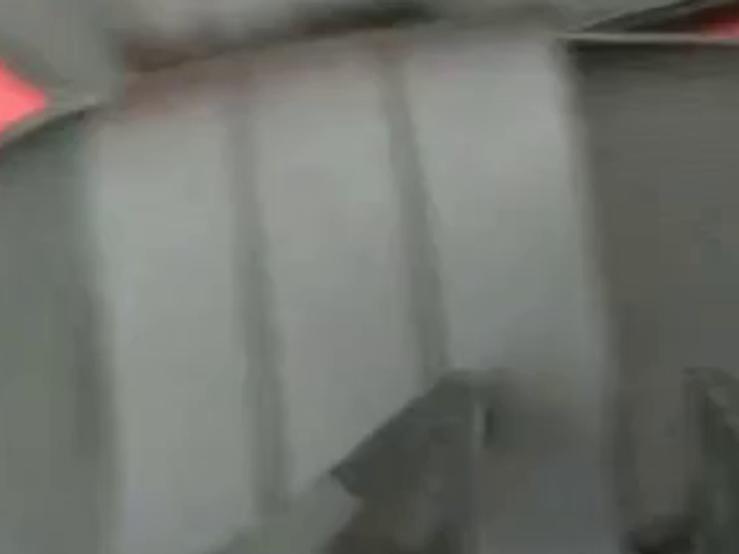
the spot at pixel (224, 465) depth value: 4.5 inches.
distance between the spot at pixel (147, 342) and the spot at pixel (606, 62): 4.3 inches.
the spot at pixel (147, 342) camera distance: 4.6 inches.
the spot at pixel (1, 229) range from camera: 5.6 inches.
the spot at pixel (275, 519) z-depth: 2.6 inches.
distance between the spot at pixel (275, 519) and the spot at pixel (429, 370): 1.9 inches.
